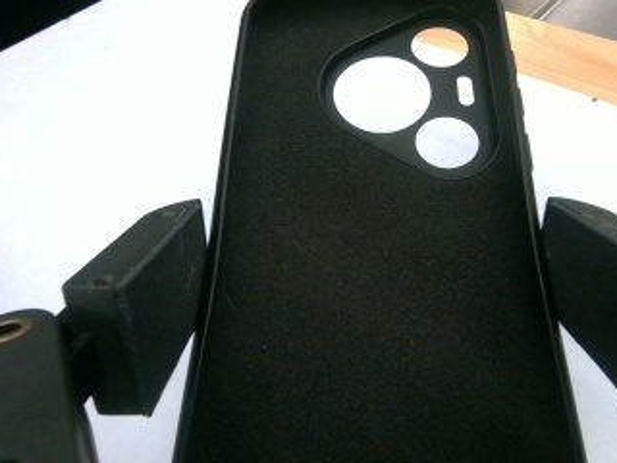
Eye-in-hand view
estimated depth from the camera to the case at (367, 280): 87 mm
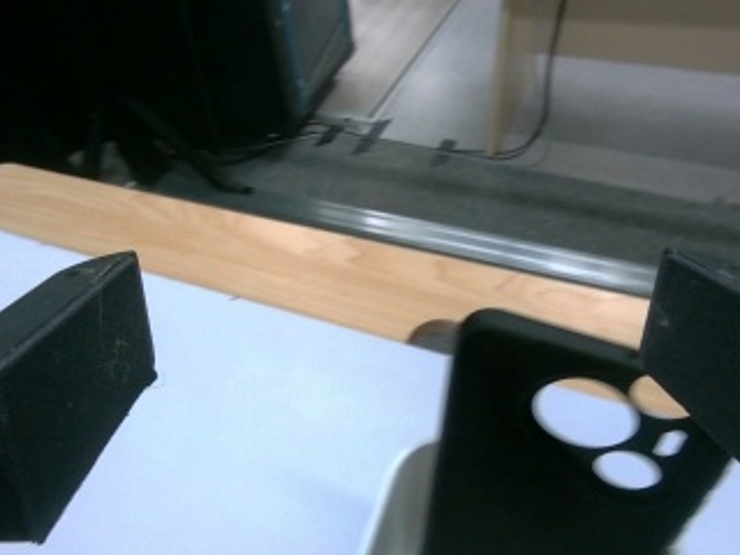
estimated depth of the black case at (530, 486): 176 mm
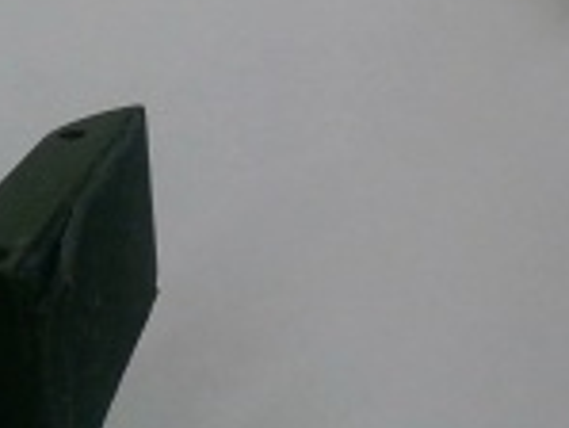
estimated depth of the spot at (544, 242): 243 mm
